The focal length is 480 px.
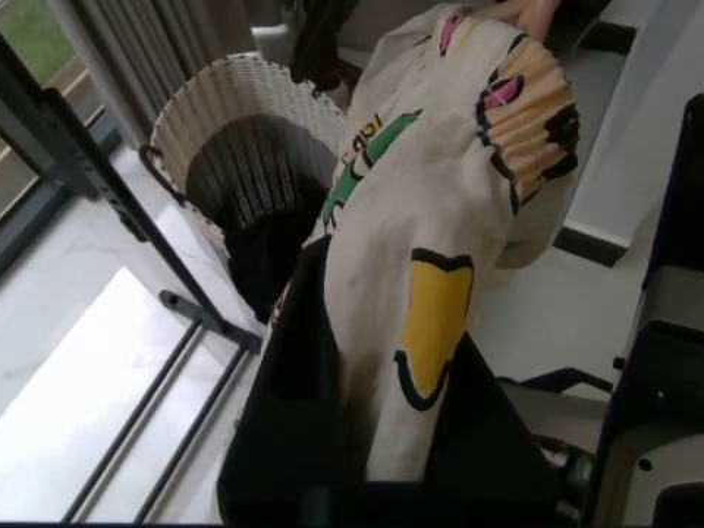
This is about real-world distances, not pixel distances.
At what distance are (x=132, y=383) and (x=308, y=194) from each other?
605 millimetres

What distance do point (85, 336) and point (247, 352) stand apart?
15.81 inches

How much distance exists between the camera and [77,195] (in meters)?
1.279

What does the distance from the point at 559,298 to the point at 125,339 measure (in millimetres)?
1021

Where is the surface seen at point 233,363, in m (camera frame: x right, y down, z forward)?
(-0.268, 0.222, 1.058)

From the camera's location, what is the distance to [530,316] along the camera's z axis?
1.129m

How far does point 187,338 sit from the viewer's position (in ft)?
3.555

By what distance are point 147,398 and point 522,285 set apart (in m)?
0.896

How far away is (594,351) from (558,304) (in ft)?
0.411

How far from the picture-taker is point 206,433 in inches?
39.24

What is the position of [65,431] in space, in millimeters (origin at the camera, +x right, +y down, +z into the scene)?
(-628, 368, 994)

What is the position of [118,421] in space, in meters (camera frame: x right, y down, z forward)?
(-0.513, 0.345, 1.005)

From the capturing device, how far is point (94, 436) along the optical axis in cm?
99.2

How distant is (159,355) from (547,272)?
3.065ft

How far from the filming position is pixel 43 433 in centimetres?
99.2

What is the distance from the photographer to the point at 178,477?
95.5 cm

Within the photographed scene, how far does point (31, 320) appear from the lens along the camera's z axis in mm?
1113

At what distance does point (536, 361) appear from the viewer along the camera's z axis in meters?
1.080
